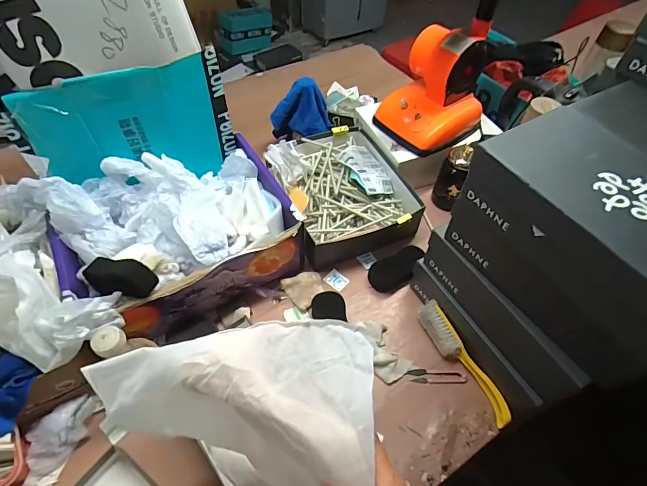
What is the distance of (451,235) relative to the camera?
60.9 cm

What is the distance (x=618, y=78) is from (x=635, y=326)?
40.8 centimetres

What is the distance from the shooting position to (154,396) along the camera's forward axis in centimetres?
36.6

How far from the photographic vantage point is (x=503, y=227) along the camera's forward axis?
49.5 centimetres

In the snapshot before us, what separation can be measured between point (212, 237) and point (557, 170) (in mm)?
513

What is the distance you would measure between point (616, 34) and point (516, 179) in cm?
83.1

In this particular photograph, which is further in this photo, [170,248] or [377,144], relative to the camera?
[377,144]

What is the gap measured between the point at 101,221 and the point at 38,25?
0.310 m

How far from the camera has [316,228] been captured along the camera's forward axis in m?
0.853

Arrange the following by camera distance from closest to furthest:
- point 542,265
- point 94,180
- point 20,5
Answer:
point 542,265, point 20,5, point 94,180

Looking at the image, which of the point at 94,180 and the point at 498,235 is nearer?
the point at 498,235

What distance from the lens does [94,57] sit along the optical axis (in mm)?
598

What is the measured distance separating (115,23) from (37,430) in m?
0.634

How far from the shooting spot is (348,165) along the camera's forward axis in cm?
86.4

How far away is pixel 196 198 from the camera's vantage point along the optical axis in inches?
27.10

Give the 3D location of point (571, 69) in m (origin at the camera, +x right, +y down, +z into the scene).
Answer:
(0.761, -0.533, 1.177)

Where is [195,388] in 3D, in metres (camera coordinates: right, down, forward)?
(-0.120, 0.135, 0.358)

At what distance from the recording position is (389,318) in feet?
2.442

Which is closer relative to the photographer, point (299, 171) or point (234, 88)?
point (299, 171)

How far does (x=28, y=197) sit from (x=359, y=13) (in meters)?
2.490

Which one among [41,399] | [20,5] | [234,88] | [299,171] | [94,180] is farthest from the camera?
[234,88]

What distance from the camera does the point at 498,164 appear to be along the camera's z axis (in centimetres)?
46.3

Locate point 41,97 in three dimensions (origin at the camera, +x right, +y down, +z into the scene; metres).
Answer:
(-0.443, -0.228, 0.603)
